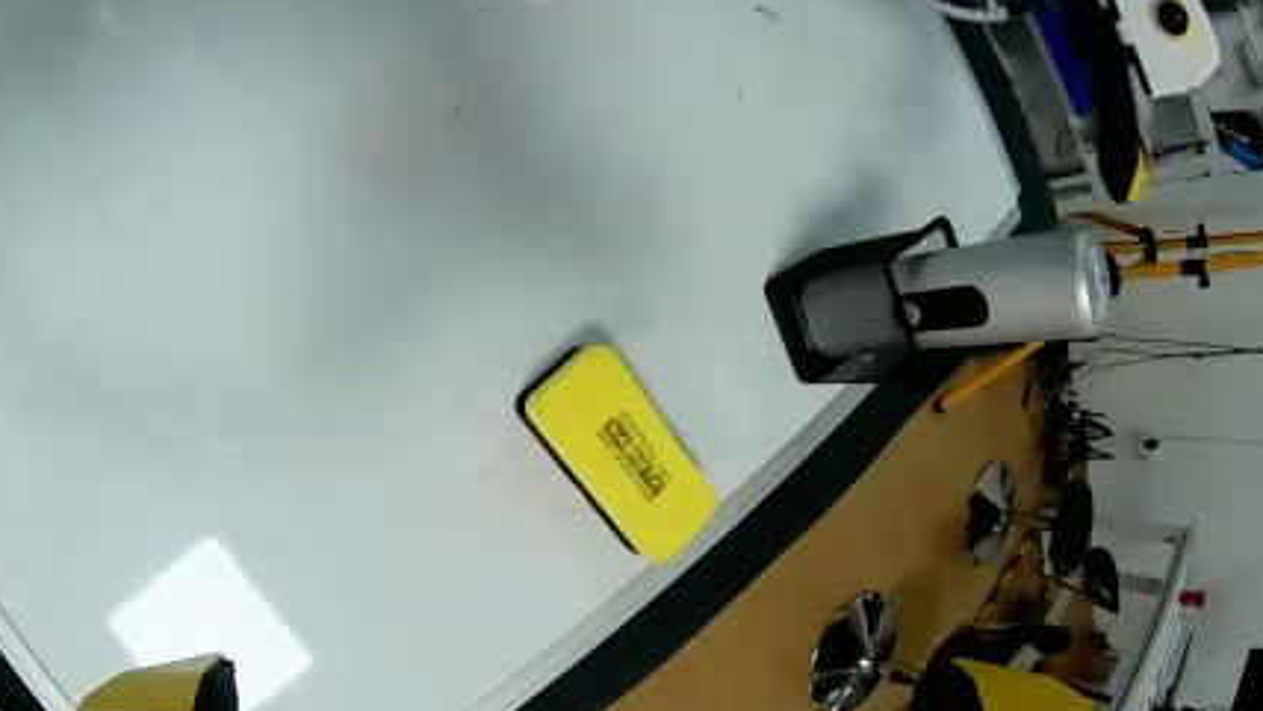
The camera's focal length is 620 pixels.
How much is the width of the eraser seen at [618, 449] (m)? 0.053 meters, roughly.
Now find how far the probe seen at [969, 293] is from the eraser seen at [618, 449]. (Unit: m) Around 0.182 meters, point to point.
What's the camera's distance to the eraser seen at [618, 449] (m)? The camera is 0.292 meters from the eraser seen at [618, 449].
